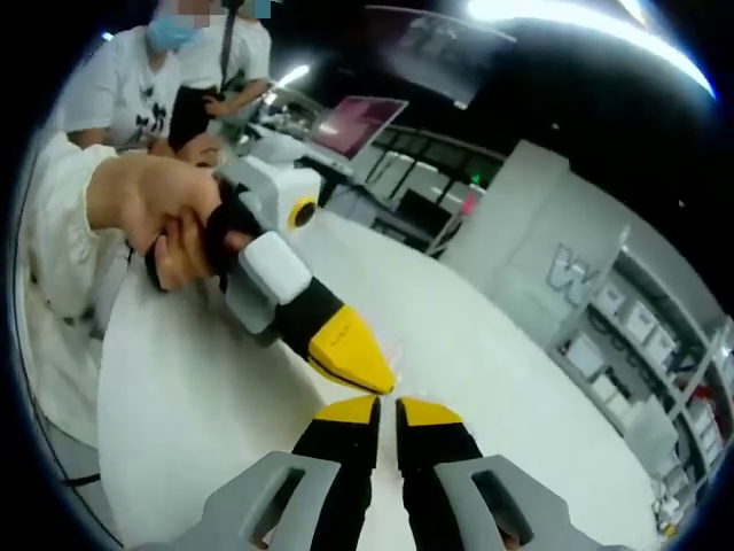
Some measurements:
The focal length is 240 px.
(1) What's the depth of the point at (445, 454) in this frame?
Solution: 2.5 inches
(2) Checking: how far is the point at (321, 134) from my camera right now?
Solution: 26.8 inches
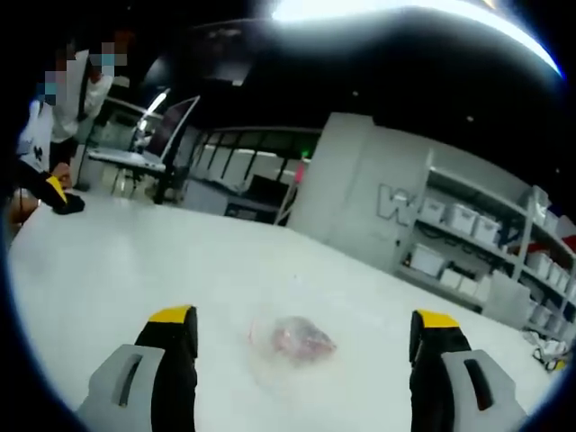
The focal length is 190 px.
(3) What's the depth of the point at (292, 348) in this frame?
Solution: 7.6 inches
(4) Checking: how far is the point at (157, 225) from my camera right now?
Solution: 15.1 inches
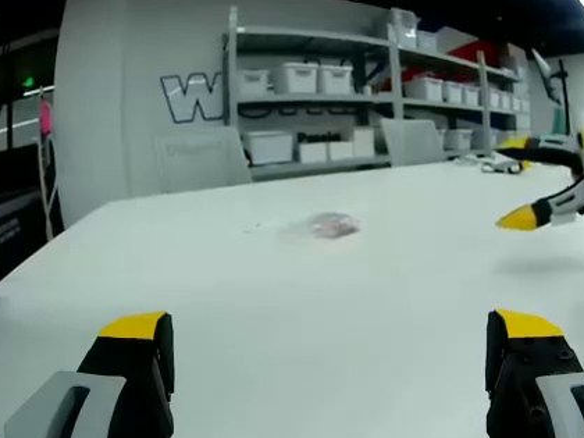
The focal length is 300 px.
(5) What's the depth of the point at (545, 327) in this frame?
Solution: 2.8 inches
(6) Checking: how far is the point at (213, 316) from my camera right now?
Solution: 10.9 inches
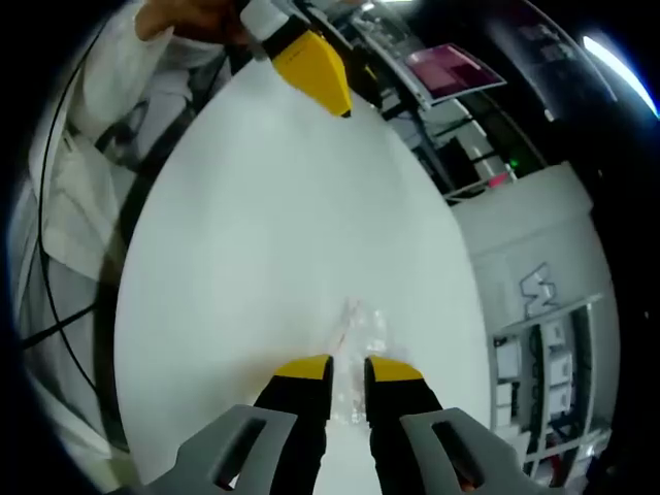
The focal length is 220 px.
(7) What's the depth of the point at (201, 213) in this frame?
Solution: 4.0 inches
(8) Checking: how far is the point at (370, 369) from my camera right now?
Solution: 3.7 inches
